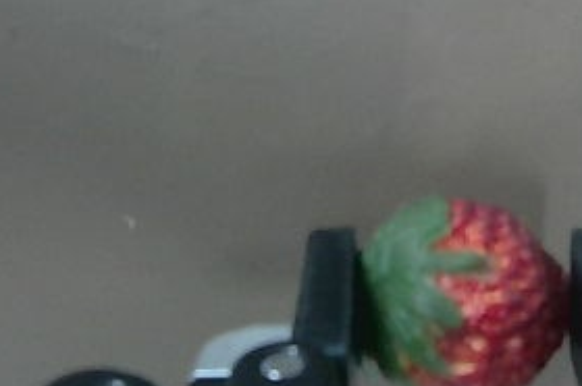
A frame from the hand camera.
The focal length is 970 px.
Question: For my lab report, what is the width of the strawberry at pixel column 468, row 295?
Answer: Maybe 3.0 cm.

